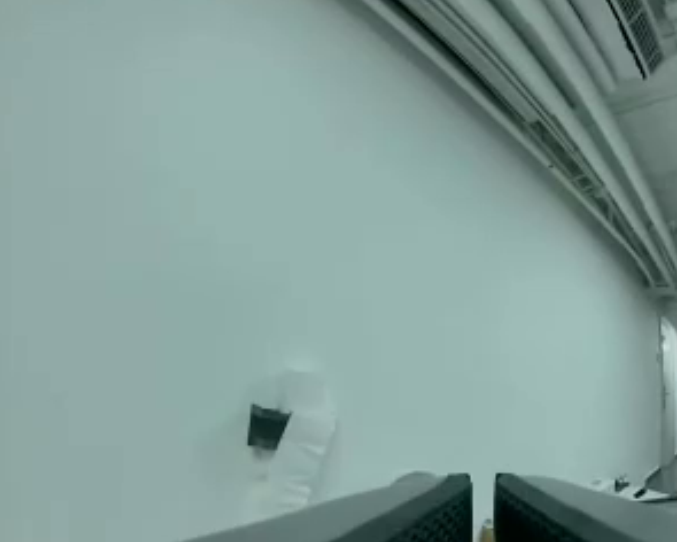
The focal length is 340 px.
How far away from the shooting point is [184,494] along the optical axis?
0.703 m

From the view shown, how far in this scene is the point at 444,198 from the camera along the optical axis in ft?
4.306

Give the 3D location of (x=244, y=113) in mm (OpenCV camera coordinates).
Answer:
(-269, -416, 954)

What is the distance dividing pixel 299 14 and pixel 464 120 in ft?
2.755

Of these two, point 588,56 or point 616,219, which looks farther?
point 616,219

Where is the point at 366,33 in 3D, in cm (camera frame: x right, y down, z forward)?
(4.5, -91.6, 124.8)

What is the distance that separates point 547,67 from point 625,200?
1.180 meters

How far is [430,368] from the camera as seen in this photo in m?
1.116

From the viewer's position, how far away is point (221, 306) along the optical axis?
0.844 meters

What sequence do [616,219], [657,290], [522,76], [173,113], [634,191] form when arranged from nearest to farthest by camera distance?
1. [173,113]
2. [522,76]
3. [634,191]
4. [616,219]
5. [657,290]

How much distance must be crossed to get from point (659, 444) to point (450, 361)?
4.144m

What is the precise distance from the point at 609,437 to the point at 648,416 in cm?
148.9

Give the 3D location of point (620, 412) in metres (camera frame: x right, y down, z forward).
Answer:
(2.230, 1.189, 2.043)

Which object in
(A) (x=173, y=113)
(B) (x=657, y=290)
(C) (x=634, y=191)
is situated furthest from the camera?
(B) (x=657, y=290)

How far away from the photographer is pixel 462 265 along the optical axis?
1.298m

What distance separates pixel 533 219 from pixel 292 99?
1376mm

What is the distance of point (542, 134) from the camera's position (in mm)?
1745

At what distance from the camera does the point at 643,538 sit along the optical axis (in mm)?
41

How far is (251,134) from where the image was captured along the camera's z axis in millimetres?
954

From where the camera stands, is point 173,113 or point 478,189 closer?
point 173,113

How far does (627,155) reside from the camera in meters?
1.437

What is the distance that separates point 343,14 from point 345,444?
144.9 centimetres

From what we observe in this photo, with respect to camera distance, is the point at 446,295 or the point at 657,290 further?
the point at 657,290
